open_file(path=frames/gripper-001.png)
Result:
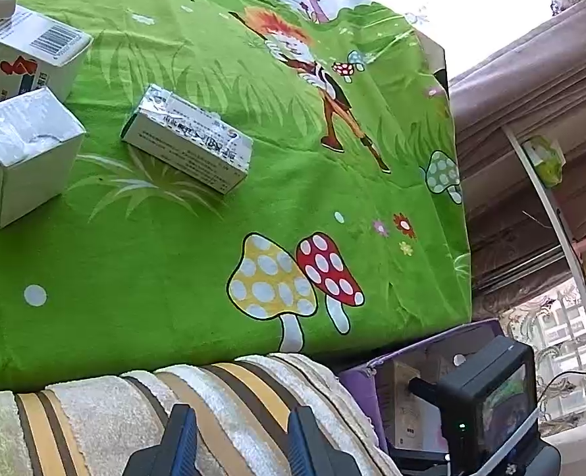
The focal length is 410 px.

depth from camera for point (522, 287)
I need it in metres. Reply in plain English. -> I'd say 1.554 m.
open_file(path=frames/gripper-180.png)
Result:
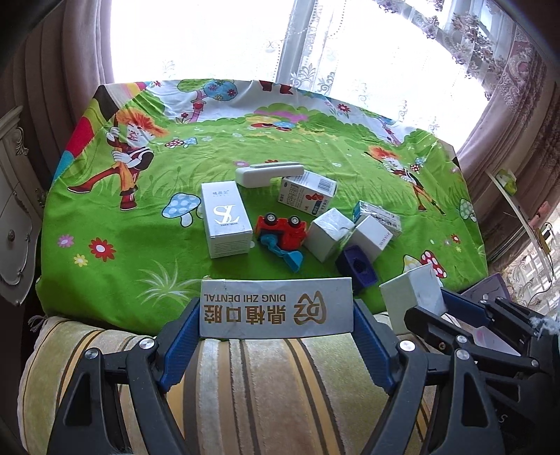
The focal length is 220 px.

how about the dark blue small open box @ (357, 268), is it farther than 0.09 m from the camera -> yes
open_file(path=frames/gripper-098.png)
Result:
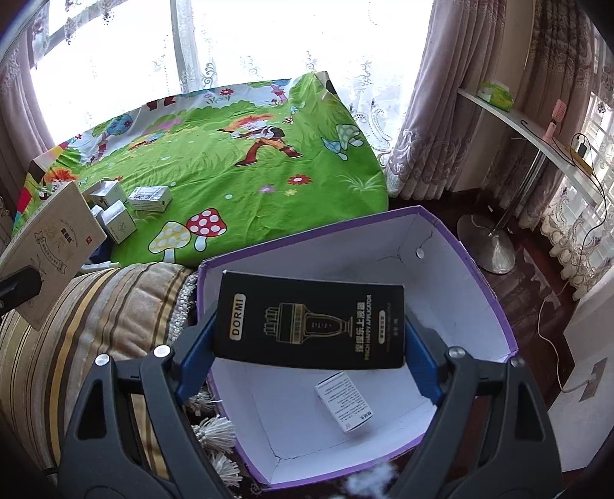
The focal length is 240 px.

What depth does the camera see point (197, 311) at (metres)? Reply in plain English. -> 0.203 m.
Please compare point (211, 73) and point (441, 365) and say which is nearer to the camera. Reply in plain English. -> Going with point (441, 365).
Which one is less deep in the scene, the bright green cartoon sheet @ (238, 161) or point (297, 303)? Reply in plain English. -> Going with point (297, 303).
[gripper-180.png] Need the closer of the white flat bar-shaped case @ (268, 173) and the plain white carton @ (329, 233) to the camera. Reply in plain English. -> The nearer one is the plain white carton.
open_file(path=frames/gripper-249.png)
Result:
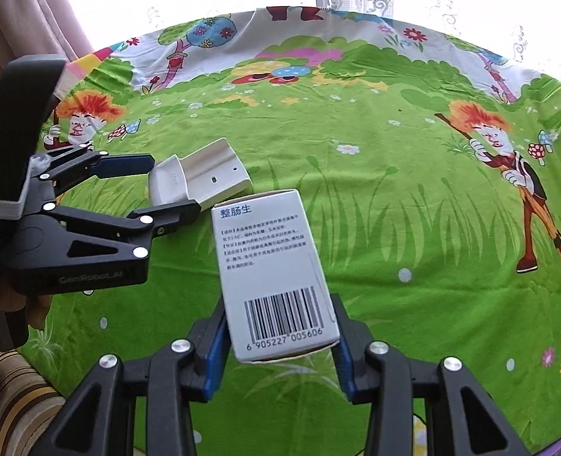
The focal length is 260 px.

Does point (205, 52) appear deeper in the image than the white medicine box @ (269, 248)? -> yes
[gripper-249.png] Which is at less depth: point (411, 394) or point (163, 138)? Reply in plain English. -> Closer: point (411, 394)
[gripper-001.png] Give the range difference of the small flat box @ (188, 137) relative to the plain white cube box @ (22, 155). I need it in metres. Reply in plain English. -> Just about 0.091 m.
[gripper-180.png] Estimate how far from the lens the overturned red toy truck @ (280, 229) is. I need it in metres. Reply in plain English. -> About 0.224 m from the camera.
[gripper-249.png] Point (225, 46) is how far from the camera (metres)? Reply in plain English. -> 0.379 m.
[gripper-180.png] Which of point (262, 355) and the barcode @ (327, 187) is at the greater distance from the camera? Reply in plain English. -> That would be the barcode @ (327, 187).
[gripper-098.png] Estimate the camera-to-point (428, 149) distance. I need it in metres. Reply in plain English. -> The camera is 0.892 m from point (428, 149).
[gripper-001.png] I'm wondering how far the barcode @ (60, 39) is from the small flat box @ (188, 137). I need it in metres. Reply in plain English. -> Roughly 0.090 m in a straight line.
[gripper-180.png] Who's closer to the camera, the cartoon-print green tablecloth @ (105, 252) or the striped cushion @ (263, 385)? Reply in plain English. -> It's the striped cushion.
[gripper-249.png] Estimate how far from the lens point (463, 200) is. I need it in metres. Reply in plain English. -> 0.182 m or so.
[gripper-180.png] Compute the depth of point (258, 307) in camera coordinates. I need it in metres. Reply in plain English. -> It's roughly 0.102 m from the lens.
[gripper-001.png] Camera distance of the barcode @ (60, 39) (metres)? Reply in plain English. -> Maybe 0.166 m.
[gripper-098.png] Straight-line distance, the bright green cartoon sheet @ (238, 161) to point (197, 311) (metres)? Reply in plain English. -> It comes to 0.274 m.
